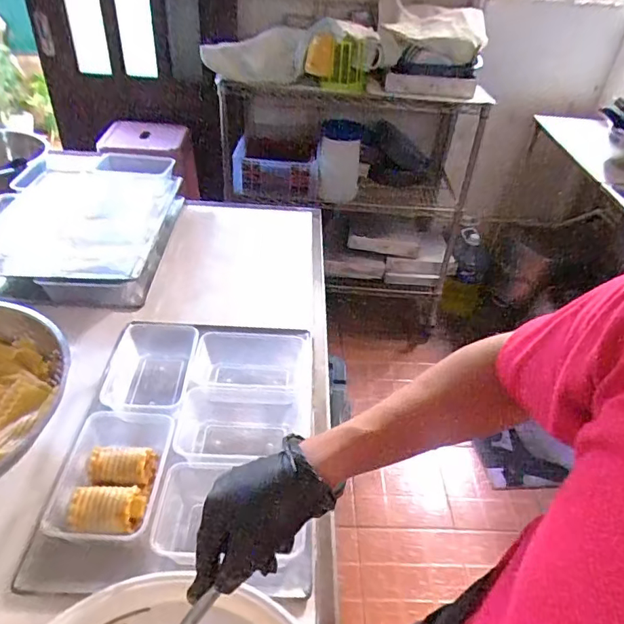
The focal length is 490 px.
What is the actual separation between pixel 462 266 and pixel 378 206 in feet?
1.716

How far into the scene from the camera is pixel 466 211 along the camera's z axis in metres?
1.910

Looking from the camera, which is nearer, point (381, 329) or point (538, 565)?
point (538, 565)

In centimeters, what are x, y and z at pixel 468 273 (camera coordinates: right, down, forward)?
(68.4, -16.8, 212.3)

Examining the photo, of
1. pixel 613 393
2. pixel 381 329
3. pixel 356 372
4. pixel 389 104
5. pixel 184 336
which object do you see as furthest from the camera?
pixel 381 329

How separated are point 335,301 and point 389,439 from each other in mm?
1699

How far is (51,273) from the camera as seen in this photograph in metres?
0.869

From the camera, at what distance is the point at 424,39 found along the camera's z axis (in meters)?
1.471

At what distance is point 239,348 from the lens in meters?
0.813

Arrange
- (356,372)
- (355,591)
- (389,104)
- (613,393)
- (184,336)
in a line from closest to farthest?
(613,393)
(184,336)
(355,591)
(389,104)
(356,372)

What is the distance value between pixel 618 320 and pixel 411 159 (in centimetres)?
167.0

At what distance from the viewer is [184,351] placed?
823 millimetres

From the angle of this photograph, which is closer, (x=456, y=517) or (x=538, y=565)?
(x=538, y=565)

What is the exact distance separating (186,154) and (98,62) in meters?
0.540

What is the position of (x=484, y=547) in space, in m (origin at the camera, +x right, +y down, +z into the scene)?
(0.521, 0.709, 1.465)

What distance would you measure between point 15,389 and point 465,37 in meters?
1.596

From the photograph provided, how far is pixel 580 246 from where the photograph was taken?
2133 mm

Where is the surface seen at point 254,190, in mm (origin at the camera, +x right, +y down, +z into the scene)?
(-224, -476, 1899)

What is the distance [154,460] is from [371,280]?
1.513 m

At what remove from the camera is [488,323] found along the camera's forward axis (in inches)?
89.10

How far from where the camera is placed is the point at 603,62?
1.732m

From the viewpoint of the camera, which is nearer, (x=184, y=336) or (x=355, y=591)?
(x=184, y=336)

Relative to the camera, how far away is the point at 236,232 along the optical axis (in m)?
1.264
